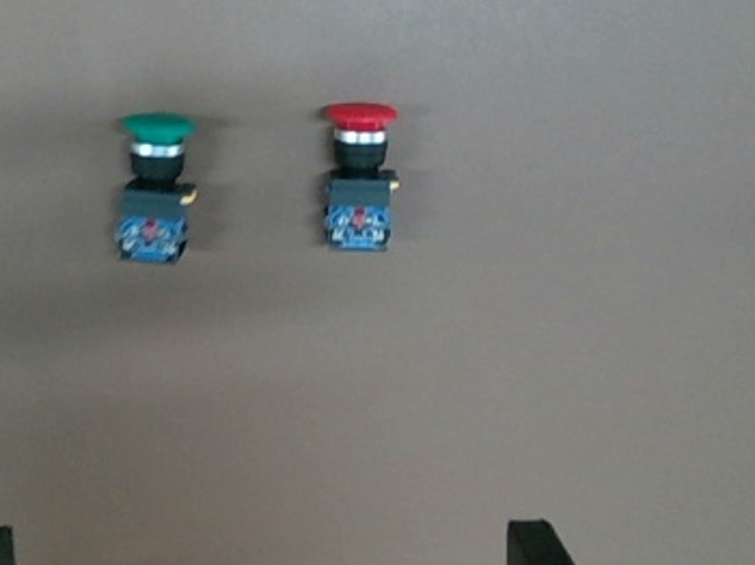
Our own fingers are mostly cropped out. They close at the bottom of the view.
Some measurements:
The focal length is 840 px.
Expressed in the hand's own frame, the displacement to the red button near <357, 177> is 1.4 in to the right, 2.2 in up and 11.8 in forward.
